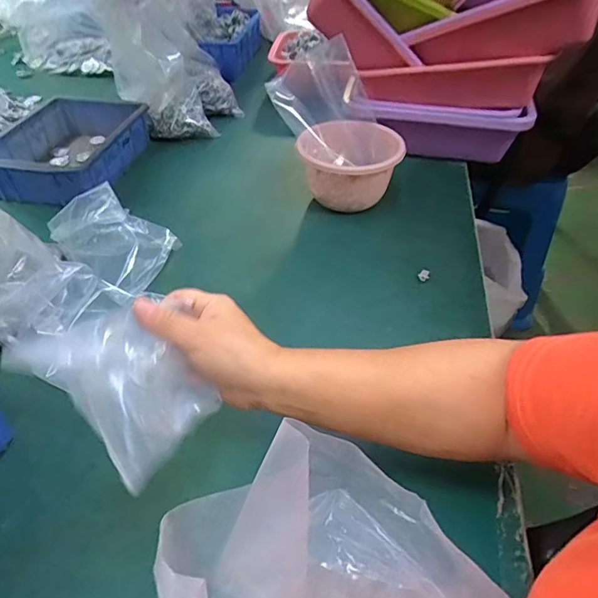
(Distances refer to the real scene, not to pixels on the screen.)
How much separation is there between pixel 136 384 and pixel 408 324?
32.3 centimetres

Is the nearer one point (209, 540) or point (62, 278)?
point (209, 540)

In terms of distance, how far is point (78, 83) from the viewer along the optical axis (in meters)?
1.085

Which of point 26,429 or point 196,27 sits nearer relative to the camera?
point 26,429

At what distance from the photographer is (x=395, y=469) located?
1.334 feet

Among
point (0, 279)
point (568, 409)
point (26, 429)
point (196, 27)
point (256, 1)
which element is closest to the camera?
point (568, 409)

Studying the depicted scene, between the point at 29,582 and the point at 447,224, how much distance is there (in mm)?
641

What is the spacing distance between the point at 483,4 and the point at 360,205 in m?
0.278

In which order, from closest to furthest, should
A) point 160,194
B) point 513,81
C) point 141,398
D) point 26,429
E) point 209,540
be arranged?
point 209,540 → point 141,398 → point 26,429 → point 513,81 → point 160,194

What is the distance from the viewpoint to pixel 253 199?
2.447 feet

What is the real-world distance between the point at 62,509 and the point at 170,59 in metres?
0.674

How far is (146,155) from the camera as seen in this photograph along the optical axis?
0.825 m

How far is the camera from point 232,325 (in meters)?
0.351

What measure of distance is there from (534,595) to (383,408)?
13.5cm

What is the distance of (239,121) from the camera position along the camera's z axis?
934 mm

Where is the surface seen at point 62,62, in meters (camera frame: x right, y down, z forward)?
(-0.548, -0.548, 1.090)

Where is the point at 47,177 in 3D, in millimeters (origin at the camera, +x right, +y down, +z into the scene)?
(-359, -174, 669)

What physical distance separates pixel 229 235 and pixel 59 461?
368mm

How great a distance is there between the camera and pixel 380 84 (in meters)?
0.689

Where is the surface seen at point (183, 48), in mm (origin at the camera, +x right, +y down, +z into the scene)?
(-236, -515, 966)

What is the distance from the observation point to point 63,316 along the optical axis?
0.503 metres

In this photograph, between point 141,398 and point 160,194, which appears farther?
point 160,194

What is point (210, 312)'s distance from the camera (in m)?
0.361
